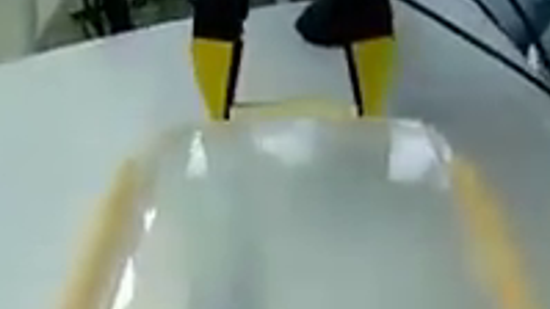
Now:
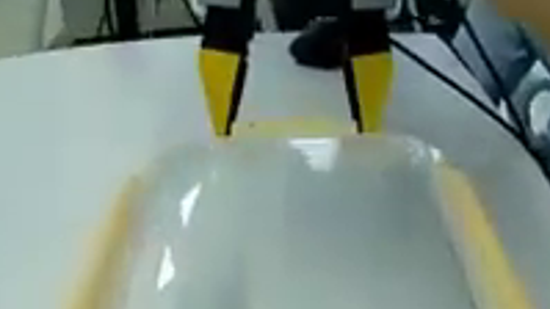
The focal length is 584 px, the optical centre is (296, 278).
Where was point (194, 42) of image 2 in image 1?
[185, 29]
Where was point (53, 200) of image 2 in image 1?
[41, 255]
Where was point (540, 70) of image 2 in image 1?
out of view
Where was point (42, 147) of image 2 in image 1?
[24, 184]
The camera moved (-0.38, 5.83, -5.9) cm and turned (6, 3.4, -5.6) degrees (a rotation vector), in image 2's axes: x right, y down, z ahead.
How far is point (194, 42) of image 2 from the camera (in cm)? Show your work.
Match in image 1: (185, 29)
Lens distortion: too large to triangulate
Depth: about 58.7 cm
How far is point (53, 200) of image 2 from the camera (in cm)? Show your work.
Match in image 1: (41, 255)
Lens distortion: too large to triangulate
Depth: about 37.6 cm
